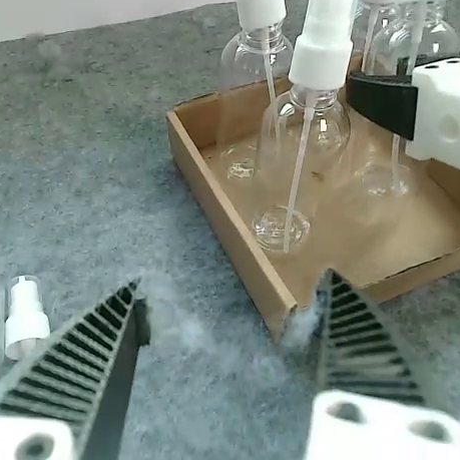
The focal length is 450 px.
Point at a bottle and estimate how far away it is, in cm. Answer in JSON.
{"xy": [257, 56], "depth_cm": 23.5}
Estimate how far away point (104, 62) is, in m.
0.39
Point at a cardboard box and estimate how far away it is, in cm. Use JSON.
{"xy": [441, 235], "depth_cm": 26.8}
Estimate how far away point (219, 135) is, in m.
0.31
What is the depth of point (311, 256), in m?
0.26
